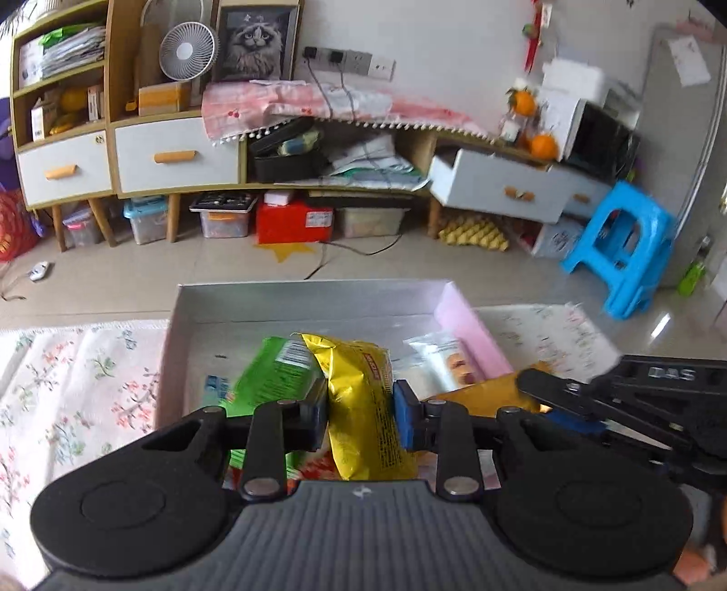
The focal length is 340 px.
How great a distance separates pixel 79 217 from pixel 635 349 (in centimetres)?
183.1

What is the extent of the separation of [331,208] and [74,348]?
79.3cm

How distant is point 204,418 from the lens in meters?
0.086

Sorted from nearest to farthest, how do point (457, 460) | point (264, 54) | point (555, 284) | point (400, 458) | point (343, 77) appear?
1. point (457, 460)
2. point (400, 458)
3. point (264, 54)
4. point (343, 77)
5. point (555, 284)

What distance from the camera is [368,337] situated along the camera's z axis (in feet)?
0.946

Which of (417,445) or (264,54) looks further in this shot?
(264,54)

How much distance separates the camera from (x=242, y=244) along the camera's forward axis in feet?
3.024

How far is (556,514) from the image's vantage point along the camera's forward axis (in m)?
0.046

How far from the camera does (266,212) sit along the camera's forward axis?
0.876 metres

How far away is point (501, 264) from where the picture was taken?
1067mm

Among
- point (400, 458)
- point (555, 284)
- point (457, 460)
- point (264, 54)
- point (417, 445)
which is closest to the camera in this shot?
point (457, 460)

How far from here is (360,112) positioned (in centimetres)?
75.6

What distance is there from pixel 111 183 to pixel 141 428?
832mm

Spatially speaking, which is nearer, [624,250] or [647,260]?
[647,260]

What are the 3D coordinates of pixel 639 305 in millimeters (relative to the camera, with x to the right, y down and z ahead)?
(1113, -11, 1008)

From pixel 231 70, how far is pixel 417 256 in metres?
0.816

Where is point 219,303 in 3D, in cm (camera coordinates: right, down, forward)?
(-11.0, -0.4, 24.8)

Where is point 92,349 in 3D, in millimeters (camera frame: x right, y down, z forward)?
(-222, 34, 215)

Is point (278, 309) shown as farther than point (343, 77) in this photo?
No

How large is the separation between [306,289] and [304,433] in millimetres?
182

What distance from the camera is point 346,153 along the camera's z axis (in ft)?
2.840

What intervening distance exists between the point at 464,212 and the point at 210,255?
90.7cm

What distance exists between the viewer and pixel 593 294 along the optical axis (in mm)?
1058
